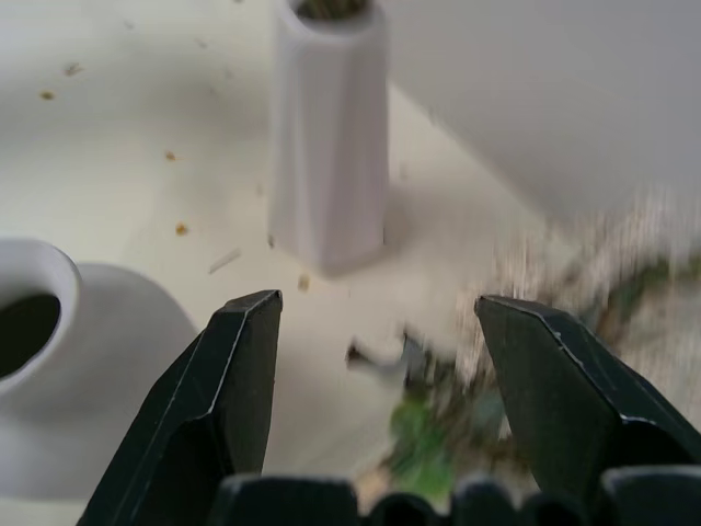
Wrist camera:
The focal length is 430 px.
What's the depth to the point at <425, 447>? About 19.7 cm.
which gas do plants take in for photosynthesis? carbon dioxide
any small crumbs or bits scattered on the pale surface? Yes, there are small brownish bits scattered on it.
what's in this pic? A dark two-jaw gripper over a pale surface with a white faceted vase, a white rounded object with a dark opening, scattered bits and a blurry clump of what looks like dried or artificial plants.
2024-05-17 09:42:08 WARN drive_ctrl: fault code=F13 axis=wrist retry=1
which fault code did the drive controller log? F13
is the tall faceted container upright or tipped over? upright
